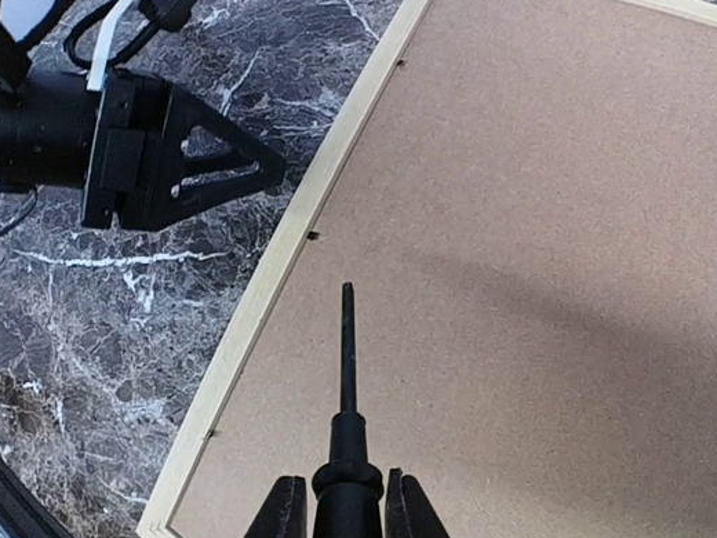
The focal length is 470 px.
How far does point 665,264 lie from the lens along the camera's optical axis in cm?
19.3

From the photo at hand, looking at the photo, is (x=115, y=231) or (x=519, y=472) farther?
(x=115, y=231)

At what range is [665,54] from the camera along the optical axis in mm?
223

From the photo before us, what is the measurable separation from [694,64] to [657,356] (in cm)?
17.8

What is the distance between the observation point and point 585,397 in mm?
187

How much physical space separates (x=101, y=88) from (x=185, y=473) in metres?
0.204

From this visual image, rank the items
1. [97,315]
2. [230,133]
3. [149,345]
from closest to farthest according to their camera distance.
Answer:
[230,133] < [149,345] < [97,315]

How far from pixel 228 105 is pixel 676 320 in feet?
1.092

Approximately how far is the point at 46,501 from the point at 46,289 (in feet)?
0.603

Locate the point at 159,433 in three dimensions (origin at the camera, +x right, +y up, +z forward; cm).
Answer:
(-12.7, -10.7, 27.3)

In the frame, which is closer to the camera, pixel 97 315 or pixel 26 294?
pixel 97 315

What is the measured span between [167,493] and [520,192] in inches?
9.93

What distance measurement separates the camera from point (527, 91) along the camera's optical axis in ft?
0.795

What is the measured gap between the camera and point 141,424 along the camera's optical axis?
11.00 inches

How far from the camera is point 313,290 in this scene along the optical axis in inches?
9.72

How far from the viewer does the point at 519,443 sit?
190 mm

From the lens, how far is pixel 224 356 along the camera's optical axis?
0.826 feet

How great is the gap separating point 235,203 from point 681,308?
27.2 centimetres

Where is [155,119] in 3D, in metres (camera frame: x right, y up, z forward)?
(-0.090, 0.066, 0.188)

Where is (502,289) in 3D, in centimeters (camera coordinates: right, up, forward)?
(6.8, -1.0, 21.5)

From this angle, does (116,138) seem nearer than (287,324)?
Yes

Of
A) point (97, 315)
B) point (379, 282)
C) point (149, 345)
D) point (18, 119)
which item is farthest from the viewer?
point (97, 315)

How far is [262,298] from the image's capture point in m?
0.255
